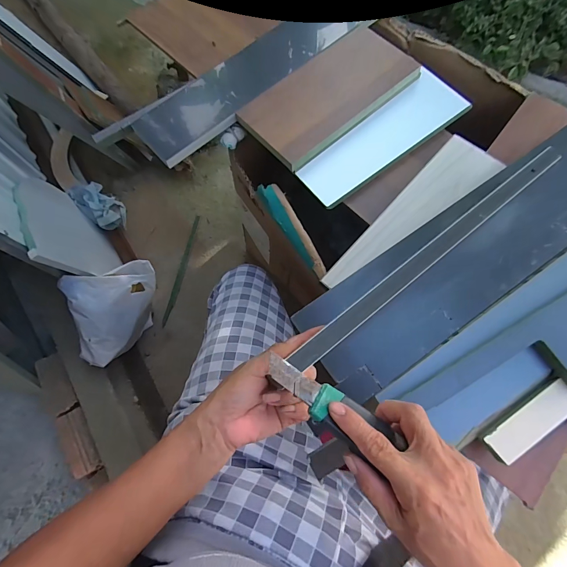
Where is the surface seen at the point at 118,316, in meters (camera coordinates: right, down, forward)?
(-0.407, 0.082, 0.823)

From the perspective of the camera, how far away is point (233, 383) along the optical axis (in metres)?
0.295

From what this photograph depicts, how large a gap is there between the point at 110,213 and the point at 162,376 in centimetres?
51.8

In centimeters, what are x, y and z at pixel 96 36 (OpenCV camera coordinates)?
(-88.5, -116.8, 157.9)

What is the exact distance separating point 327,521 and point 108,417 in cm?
74.1

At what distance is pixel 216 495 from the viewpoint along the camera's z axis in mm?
316

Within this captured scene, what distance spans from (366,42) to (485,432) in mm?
598

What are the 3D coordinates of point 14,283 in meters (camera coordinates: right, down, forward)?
(-0.879, -0.001, 1.091)

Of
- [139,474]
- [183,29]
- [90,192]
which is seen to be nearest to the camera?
[139,474]

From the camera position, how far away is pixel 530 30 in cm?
124.0

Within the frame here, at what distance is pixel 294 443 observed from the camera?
0.401 metres

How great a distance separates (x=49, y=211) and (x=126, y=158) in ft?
1.202

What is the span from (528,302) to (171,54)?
71.6cm

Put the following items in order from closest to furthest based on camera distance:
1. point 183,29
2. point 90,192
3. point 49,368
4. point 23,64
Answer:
point 183,29 < point 23,64 < point 49,368 < point 90,192

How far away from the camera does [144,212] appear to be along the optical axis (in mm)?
1134

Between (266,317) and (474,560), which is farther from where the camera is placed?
(266,317)

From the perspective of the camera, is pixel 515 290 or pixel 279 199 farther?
pixel 279 199

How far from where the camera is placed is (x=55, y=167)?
1.127 meters

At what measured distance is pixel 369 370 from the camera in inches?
14.94

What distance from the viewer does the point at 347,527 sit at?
314 mm

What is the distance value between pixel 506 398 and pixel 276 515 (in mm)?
276

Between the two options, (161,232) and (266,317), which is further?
(161,232)

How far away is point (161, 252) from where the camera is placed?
1.078 meters
